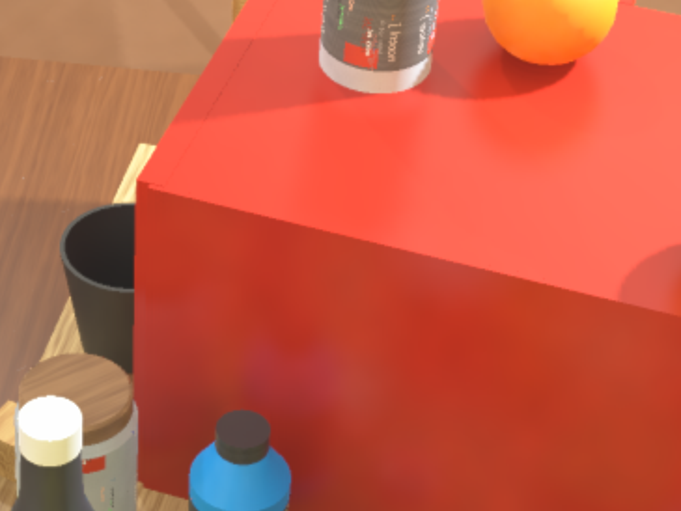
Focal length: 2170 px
<question>Report the depth value at the spot at pixel x=532, y=497.
1. 0.7 metres
2. 1.2 metres</question>
<answer>2. 1.2 metres</answer>
<question>depth of the spot at pixel x=6, y=478
1. 1.3 metres
2. 0.7 metres</question>
<answer>1. 1.3 metres</answer>
<question>Depth estimate for the spot at pixel x=431, y=232, please.
1. 0.6 metres
2. 0.3 metres
3. 1.1 metres</question>
<answer>3. 1.1 metres</answer>
<question>I want to know how far the spot at pixel x=299, y=110 is from the spot at pixel x=6, y=478.
1. 0.5 metres
2. 0.3 metres</question>
<answer>2. 0.3 metres</answer>
<question>Tell me how far into the scene the spot at pixel x=336, y=441 sits, measured from the camera.
1. 1.2 metres
2. 4.1 metres
3. 7.6 metres
4. 2.3 metres</question>
<answer>1. 1.2 metres</answer>
<question>what depth is the spot at pixel x=94, y=260 at
1. 1.4 metres
2. 2.3 metres
3. 6.4 metres
4. 3.8 metres</question>
<answer>1. 1.4 metres</answer>
<question>Please verify whether the lens is less than 0.67 metres from the spot at pixel x=299, y=110.
1. Yes
2. No</question>
<answer>2. No</answer>
<question>From this vantage point, how far off is the spot at pixel x=226, y=317?
1. 4.5 metres
2. 1.2 metres
3. 2.3 metres</question>
<answer>2. 1.2 metres</answer>
